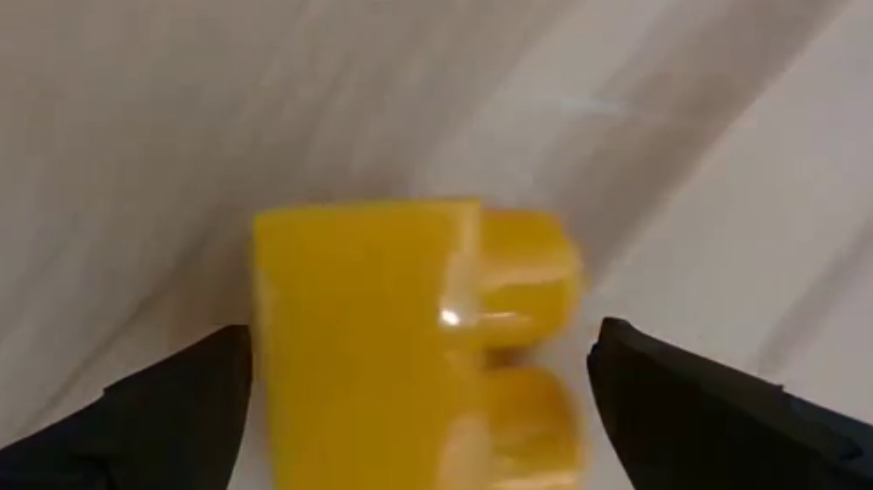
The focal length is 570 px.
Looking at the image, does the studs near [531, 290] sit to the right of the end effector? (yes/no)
Yes
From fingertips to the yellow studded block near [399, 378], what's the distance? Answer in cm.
It's 1.7 centimetres.
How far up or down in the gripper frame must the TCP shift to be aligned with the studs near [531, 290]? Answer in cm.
1.3 centimetres up in the tool frame.
